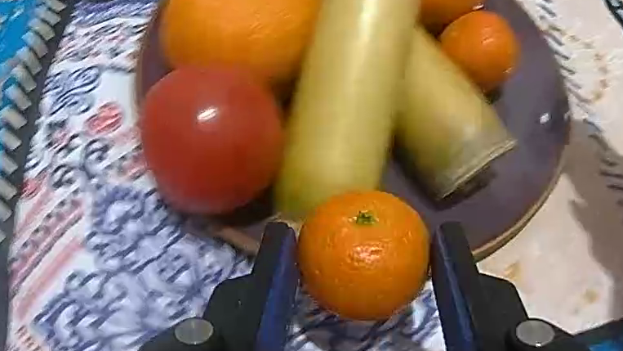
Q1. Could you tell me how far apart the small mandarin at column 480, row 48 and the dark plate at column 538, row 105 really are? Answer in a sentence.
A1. It comes to 0.039 metres.

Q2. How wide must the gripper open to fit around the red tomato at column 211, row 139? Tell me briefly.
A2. Roughly 0.045 metres.

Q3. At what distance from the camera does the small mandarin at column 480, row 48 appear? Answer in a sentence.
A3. I'd say 0.212 metres.

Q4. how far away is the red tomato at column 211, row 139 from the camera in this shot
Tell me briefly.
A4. Somewhere near 0.141 metres.

